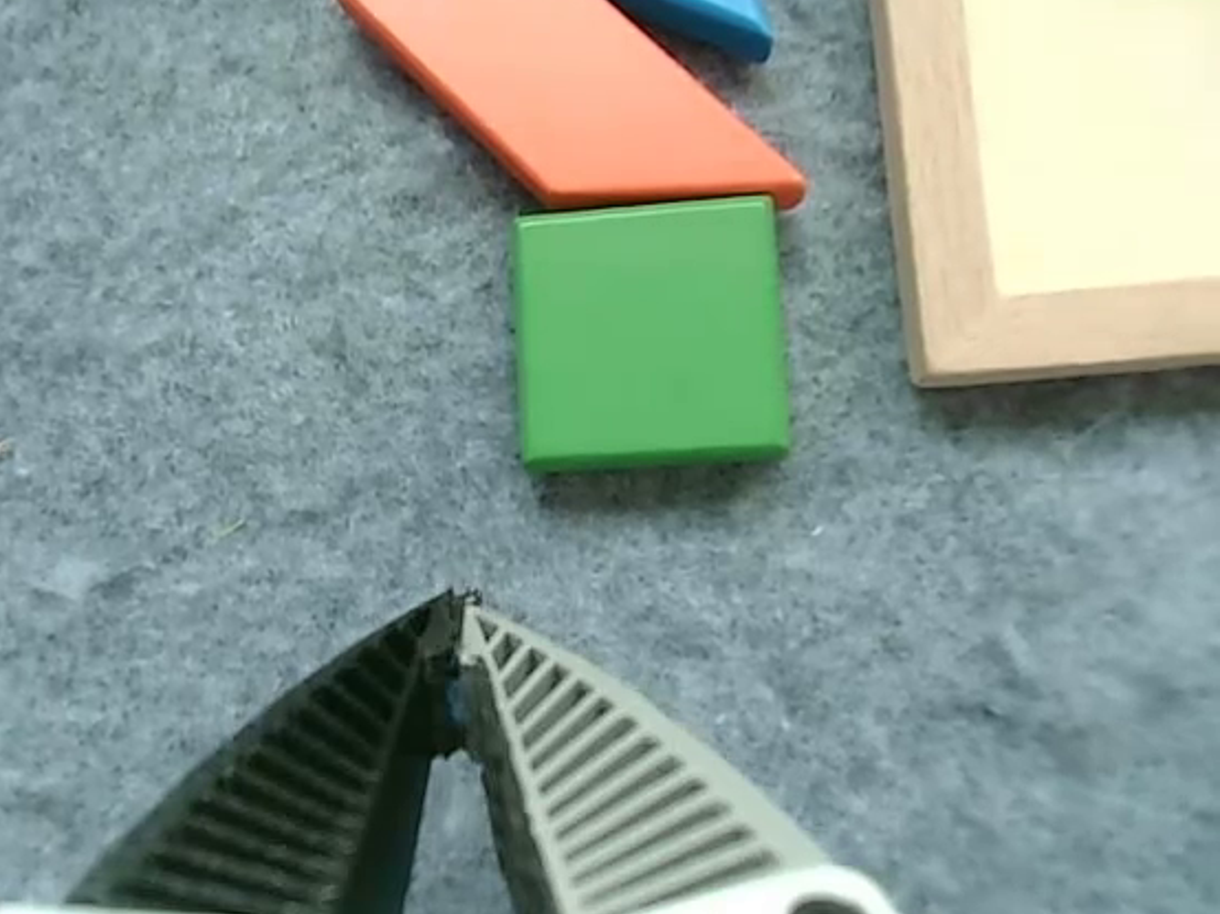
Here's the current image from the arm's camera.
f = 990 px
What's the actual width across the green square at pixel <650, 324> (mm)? 34 mm or so.
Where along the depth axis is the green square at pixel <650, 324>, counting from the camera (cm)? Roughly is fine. Around 13 cm.
